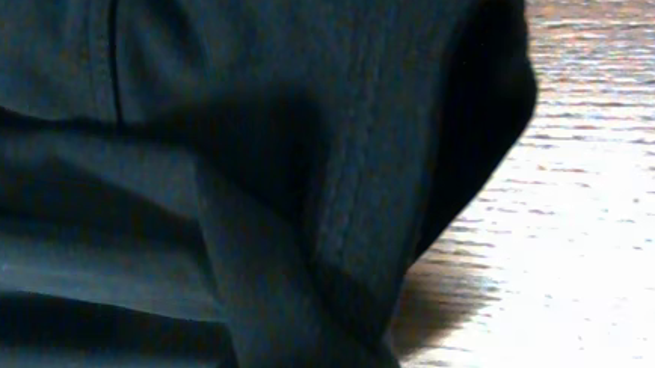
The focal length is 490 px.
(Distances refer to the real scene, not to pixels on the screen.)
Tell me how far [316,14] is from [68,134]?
64mm

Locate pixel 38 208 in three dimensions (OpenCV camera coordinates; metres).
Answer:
(-0.073, 0.006, 0.118)

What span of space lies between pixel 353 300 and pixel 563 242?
46mm

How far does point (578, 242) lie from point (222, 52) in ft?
0.268

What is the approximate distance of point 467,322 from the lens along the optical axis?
0.117 metres

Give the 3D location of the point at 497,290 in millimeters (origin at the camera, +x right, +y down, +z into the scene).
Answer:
(37, 23, 112)

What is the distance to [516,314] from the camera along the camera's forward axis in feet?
0.374

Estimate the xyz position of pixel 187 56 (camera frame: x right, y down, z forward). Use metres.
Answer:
(-0.029, -0.026, 0.097)

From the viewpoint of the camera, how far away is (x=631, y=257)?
10.3 cm

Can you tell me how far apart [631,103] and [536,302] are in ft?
0.152

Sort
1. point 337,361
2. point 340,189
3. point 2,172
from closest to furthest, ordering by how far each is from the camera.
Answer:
point 337,361, point 340,189, point 2,172

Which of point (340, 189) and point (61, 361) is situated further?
point (61, 361)

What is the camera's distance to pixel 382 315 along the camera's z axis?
93 millimetres

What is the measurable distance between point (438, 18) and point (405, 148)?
0.076ft

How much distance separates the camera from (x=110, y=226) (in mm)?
115

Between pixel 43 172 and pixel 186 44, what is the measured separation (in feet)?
0.166

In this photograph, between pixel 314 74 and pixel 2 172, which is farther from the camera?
pixel 2 172

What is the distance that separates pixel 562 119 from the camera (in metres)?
0.093

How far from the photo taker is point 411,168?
91mm

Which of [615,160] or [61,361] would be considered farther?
[61,361]

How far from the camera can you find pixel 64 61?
0.101 metres

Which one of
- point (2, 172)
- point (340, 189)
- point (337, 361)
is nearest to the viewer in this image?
point (337, 361)

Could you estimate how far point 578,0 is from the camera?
0.083 m
